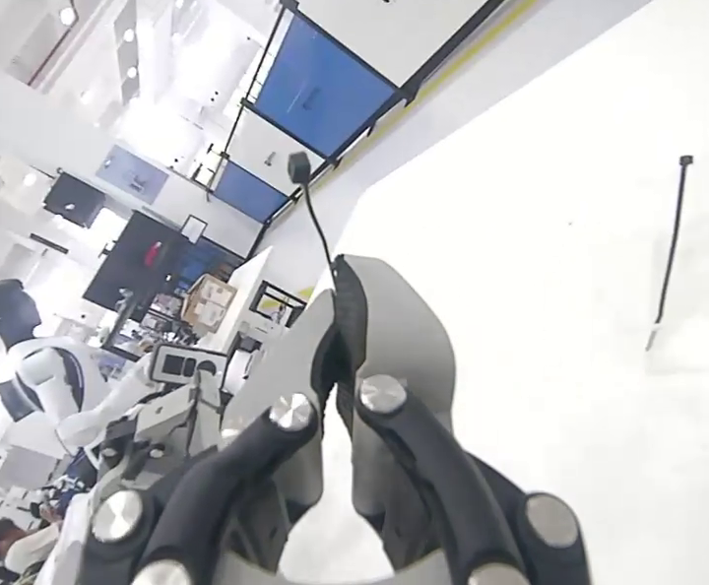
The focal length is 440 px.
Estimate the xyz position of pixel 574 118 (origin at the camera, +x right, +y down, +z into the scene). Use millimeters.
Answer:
(199, -156, 385)

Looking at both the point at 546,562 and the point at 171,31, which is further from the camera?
the point at 171,31

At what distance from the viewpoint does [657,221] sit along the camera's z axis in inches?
10.48

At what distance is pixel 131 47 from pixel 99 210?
2.51 meters

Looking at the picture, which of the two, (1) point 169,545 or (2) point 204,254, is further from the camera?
(2) point 204,254

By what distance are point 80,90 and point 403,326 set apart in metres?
5.89

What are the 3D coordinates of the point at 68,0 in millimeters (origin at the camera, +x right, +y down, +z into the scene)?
(-2816, -2892, 4409)

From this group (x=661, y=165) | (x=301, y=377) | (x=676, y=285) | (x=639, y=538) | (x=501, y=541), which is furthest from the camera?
(x=661, y=165)

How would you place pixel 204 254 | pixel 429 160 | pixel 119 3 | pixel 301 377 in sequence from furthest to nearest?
pixel 119 3, pixel 204 254, pixel 429 160, pixel 301 377

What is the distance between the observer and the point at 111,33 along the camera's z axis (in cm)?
473.3

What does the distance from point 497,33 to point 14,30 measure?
14.886ft

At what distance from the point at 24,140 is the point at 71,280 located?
1453 mm

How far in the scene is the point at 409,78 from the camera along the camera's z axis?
94.60 inches

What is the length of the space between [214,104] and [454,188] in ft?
18.66

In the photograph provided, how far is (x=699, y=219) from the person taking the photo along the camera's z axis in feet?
0.80

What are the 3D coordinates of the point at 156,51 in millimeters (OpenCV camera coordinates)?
(-2300, -2809, 5156)

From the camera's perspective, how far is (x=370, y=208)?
2.449 ft

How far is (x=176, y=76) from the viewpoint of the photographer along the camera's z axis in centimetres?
529.6

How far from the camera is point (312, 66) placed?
262.0cm

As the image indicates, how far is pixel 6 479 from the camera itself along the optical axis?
3.92 meters

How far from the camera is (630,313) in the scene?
25.4 cm

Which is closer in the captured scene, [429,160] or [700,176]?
[700,176]

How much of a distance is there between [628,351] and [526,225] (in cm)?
16.1
